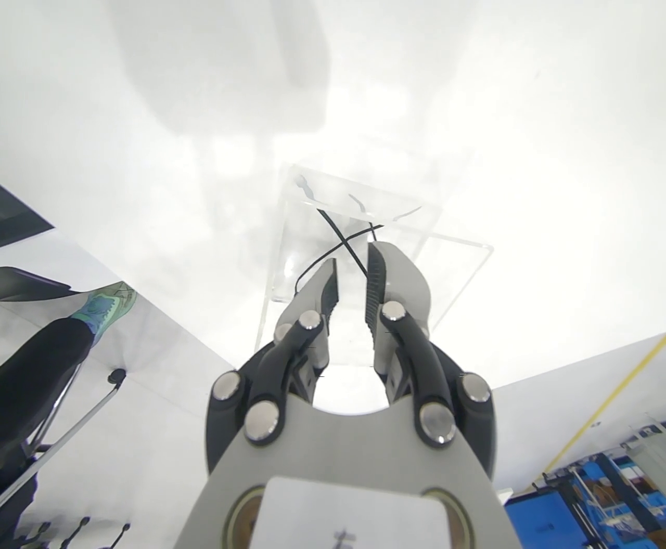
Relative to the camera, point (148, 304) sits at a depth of 94.3cm.
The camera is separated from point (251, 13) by 8.4cm.
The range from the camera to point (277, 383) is 6.6cm.
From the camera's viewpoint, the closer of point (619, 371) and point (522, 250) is point (522, 250).
